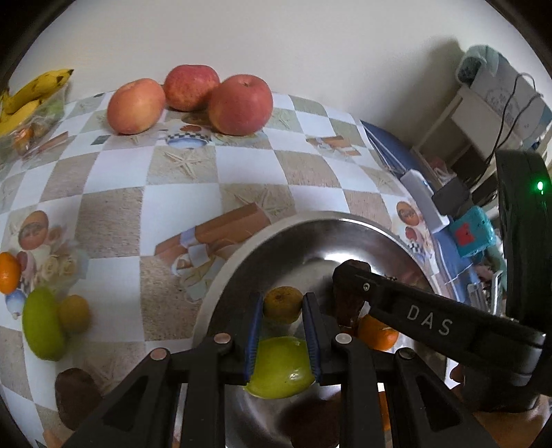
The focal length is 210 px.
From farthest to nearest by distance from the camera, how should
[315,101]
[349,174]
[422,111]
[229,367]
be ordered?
[422,111] → [315,101] → [349,174] → [229,367]

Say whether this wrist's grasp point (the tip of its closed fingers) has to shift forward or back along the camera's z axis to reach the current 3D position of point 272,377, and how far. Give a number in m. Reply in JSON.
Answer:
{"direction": "back", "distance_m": 0.033}

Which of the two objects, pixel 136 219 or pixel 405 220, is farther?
pixel 405 220

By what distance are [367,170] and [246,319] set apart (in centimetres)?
28.5

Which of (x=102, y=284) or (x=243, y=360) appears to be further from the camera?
(x=102, y=284)

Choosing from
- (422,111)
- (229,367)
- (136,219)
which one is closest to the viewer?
(229,367)

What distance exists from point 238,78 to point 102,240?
0.723 ft

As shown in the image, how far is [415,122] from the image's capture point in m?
0.434

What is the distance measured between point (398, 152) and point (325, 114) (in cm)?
21.1

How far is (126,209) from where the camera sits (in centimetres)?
14.0

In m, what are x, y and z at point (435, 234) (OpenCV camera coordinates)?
(0.267, -0.014, 0.293)

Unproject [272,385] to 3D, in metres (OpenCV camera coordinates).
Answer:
(-0.004, 0.078, 0.096)

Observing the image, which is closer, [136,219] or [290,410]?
[290,410]

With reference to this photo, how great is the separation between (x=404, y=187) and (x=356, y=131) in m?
0.145

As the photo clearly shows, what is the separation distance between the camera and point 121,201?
141mm

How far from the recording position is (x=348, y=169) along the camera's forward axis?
26.1 cm

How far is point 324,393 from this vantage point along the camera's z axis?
13.1cm

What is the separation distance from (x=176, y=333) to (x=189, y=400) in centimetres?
8.9

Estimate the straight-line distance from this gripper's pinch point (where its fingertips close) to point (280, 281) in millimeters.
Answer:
31

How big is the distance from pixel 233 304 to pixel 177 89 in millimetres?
263

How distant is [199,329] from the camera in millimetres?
100

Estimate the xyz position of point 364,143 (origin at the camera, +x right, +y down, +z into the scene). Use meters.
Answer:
(0.159, -0.185, 0.344)

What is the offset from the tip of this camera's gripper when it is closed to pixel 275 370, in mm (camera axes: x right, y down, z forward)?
(-2, 35, -31)

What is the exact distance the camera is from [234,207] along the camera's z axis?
174 mm

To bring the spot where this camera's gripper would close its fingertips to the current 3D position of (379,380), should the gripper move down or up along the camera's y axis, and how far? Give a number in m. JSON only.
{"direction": "down", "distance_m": 0.018}

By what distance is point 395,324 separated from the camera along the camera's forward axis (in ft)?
0.234

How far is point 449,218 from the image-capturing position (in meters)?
0.361
